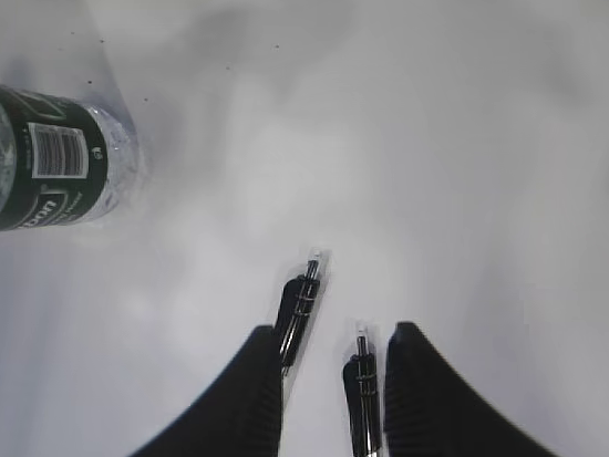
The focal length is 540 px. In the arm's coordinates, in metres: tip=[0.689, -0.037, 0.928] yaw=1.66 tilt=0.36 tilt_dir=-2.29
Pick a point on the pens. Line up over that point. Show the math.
Pens: at (298, 302)
Where the gripper would land: (397, 234)
Gap right in the image ≈ -0.044 m
Gap up in the image ≈ -0.032 m
Image right, in the arm's axes = (cos(yaw), sin(yaw)) = (cos(1.66), sin(1.66)) = (-0.089, 0.996)
Image up, in the arm's axes = (-sin(yaw), cos(yaw)) = (-0.996, -0.089)
Move = gap right · image right + gap up · image up = -0.044 · (-0.089, 0.996) + (-0.032) · (-0.996, -0.089) = (0.036, -0.041) m
New position = tip + move = (0.689, -0.037) + (0.036, -0.041) = (0.725, -0.078) m
Distance to move = √(0.036² + (-0.041)²) = 0.055 m
Lined up before moving (within 0.02 m)? 0.055 ≥ 0.02, so no
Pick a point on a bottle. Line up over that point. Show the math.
Bottle: at (45, 157)
Where the gripper would land: (397, 234)
Gap right in the image ≈ -0.129 m
Gap up in the image ≈ 0.037 m
Image right, in the arm's axes = (cos(yaw), sin(yaw)) = (cos(1.66), sin(1.66)) = (-0.089, 0.996)
Image up, in the arm's axes = (-sin(yaw), cos(yaw)) = (-0.996, -0.089)
Move = gap right · image right + gap up · image up = -0.129 · (-0.089, 0.996) + 0.037 · (-0.996, -0.089) = (-0.025, -0.132) m
New position = tip + move = (0.689, -0.037) + (-0.025, -0.132) = (0.664, -0.169) m
Distance to move = √((-0.025)² + (-0.132)²) = 0.134 m
Lined up before moving (within 0.02 m)? 0.134 ≥ 0.02, so no
